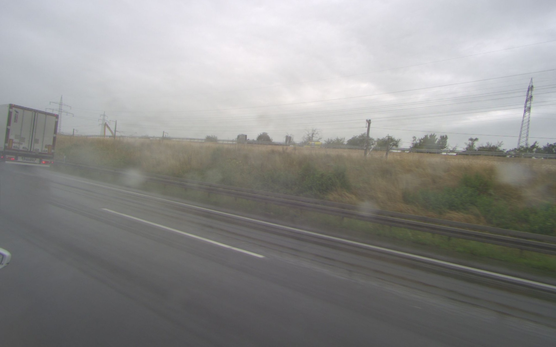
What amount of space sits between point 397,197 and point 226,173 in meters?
11.9

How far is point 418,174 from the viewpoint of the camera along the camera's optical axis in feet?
54.4

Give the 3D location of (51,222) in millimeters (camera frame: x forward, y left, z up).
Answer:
(17393, 13846, -2415)

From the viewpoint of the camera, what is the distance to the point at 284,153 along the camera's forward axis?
77.1 ft

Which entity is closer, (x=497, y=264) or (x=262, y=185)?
(x=497, y=264)

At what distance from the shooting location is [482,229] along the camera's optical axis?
9.69 m

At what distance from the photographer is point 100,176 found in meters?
21.4

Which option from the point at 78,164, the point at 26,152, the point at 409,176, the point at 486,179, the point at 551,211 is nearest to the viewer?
the point at 551,211

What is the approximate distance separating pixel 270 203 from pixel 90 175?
14.6 metres

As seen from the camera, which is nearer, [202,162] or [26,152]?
[26,152]

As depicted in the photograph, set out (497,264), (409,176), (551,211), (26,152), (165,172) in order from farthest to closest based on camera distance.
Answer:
(165,172) → (26,152) → (409,176) → (551,211) → (497,264)

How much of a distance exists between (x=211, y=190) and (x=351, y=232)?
26.9ft

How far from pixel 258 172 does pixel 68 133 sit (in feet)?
43.5

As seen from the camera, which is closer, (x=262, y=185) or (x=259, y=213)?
(x=259, y=213)

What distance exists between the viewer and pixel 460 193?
13.6 meters

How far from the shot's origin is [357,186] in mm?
16646

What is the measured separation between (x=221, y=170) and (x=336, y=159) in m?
8.69

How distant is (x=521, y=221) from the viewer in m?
12.0

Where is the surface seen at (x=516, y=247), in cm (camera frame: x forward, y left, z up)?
(902, -749, -201)

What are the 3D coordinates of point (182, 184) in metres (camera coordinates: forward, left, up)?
(17.28, 5.89, -0.18)

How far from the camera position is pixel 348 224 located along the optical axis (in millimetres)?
11657

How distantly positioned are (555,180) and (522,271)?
8.85 meters

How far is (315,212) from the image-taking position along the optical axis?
13.4 m
